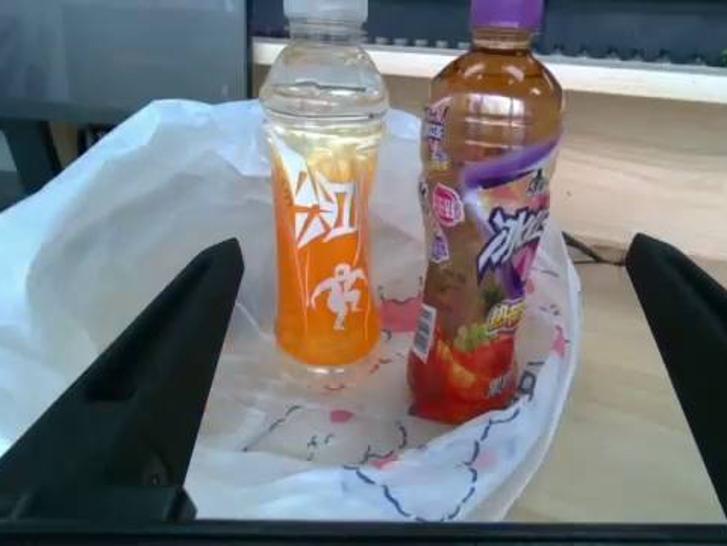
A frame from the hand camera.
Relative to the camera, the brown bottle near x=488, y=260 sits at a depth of 231 millimetres.
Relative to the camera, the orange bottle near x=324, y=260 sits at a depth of 274 millimetres.
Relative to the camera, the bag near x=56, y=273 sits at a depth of 223 millimetres.
